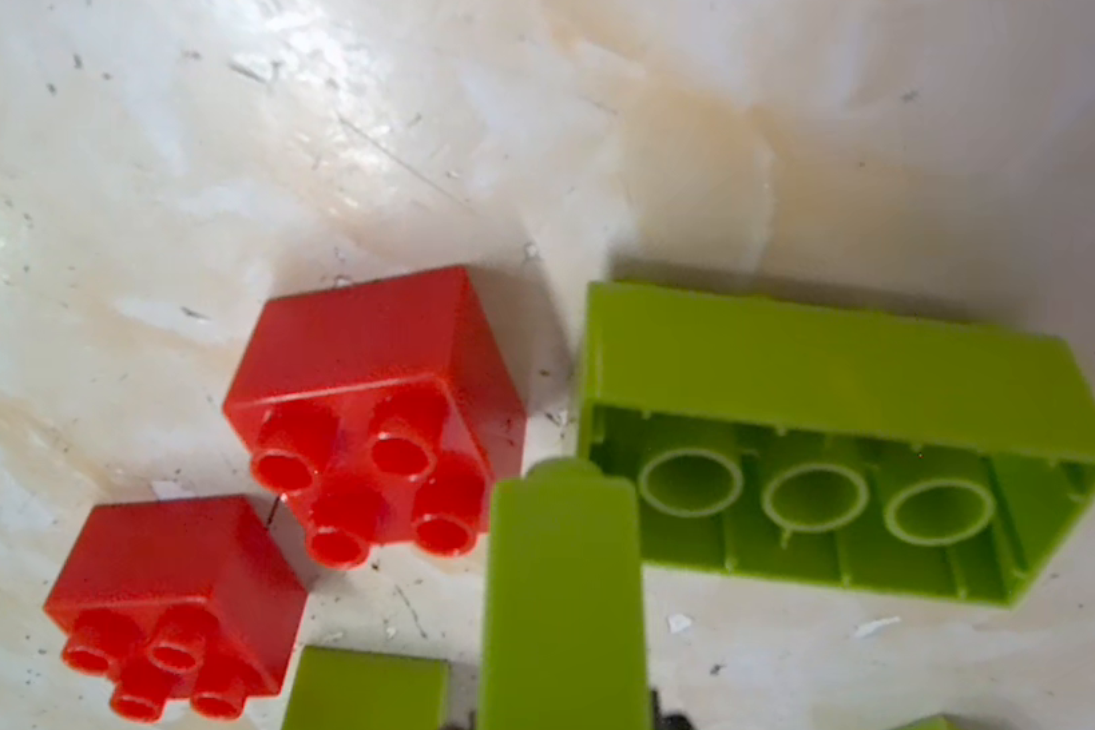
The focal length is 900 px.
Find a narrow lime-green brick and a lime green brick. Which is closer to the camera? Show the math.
Narrow lime-green brick: pixel (568, 694), depth ~ 8.1 cm
Lime green brick: pixel (836, 448), depth ~ 11.2 cm
Comparison: 8.1 < 11.2
Closer: narrow lime-green brick
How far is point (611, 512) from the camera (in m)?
0.09
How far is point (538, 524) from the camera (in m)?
0.09
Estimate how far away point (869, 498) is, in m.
0.12
